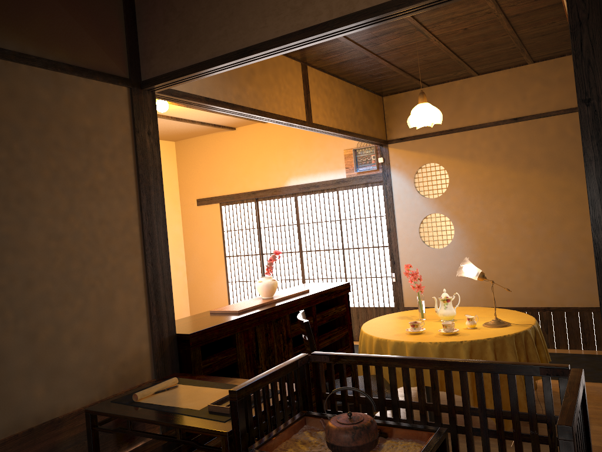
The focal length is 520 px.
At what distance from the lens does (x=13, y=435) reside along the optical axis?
2.28 meters

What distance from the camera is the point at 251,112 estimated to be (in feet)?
13.2

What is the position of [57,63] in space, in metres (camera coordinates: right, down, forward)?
(-1.23, -0.74, 2.63)

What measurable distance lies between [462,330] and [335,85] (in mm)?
2799

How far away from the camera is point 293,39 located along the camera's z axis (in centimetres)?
254

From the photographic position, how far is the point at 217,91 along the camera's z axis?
3.71 metres

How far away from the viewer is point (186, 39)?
291cm

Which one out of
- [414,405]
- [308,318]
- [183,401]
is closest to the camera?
[414,405]

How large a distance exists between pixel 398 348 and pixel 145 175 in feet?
6.69

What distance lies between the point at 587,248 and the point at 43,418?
5083 mm

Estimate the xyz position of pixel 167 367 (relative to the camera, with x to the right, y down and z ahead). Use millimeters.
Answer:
(-783, 920, 3064)

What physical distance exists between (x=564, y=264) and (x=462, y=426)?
3929 mm

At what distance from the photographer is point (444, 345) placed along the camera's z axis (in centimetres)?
345

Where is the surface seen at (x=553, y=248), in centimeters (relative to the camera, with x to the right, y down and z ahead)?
(266, 39, 549)

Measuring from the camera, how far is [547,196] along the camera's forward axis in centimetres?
551

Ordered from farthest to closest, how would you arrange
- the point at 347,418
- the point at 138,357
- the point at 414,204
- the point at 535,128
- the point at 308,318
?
the point at 414,204, the point at 535,128, the point at 308,318, the point at 138,357, the point at 347,418

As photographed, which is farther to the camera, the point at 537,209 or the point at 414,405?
the point at 537,209

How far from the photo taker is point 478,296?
591 cm

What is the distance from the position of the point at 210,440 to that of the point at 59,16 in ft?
7.77

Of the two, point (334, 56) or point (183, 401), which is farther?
point (334, 56)

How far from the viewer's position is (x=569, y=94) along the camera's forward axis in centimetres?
538

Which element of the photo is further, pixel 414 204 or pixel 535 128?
pixel 414 204

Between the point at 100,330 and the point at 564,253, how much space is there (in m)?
4.67
